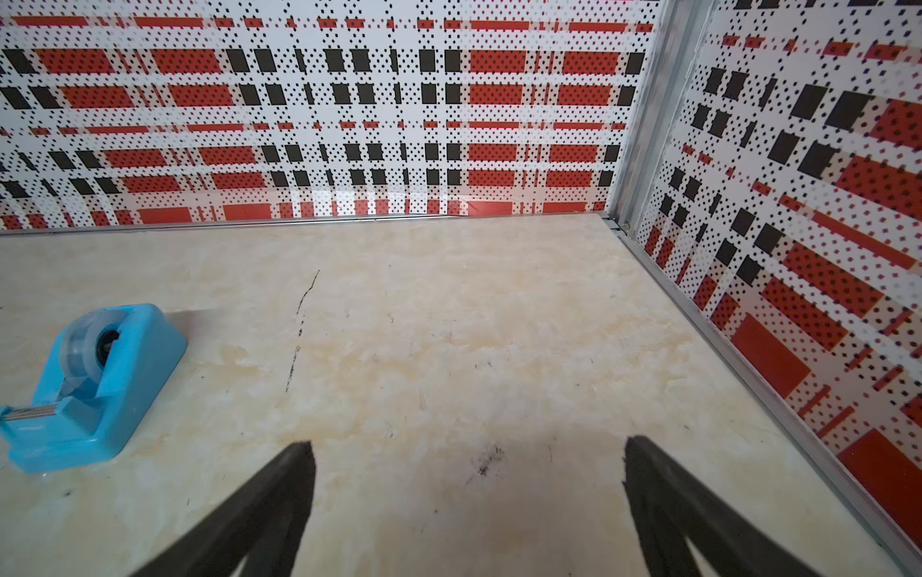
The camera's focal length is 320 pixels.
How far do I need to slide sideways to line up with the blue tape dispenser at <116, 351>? left 9.5 inches
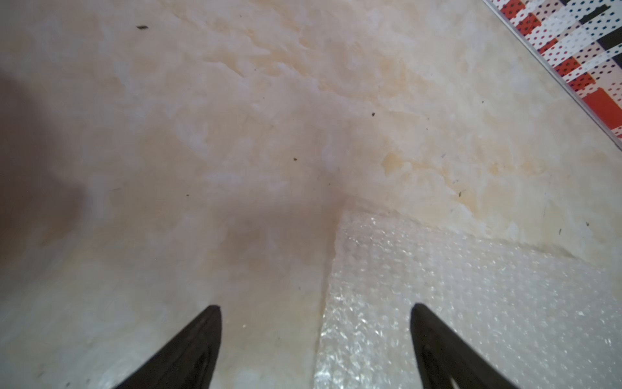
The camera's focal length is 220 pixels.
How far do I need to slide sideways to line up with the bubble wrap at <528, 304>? right 7.4 inches
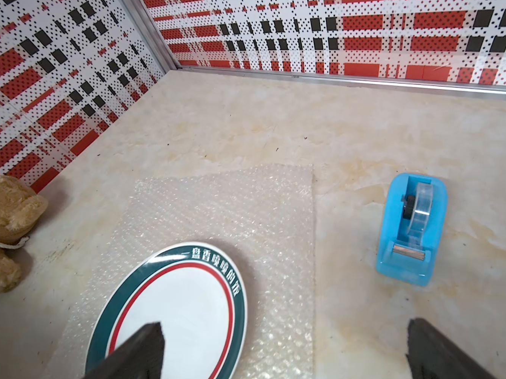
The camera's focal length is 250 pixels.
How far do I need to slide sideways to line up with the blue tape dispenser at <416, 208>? right 5.1 inches
